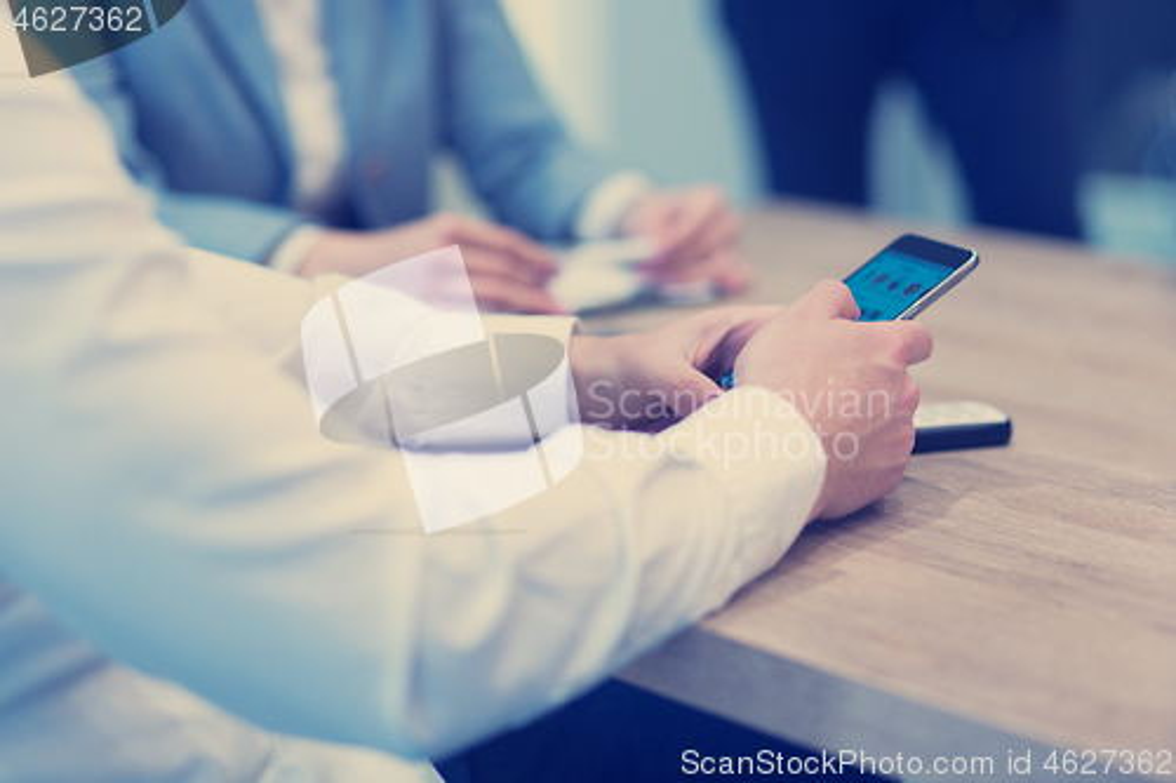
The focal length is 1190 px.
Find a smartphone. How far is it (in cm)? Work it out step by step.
Pixel: (904, 280)
Endpoints: (720, 379), (972, 250)
Span in the image = √((972 − 720)² + (379 − 250)²) = 283 px
Real span ≈ 12.5 cm
Distance from the camera = focal length × real span / span in the image = 1190 × 12.5 / 283 = 52.6 cm
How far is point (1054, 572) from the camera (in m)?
0.44
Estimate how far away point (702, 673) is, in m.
0.42
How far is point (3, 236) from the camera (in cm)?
37.1
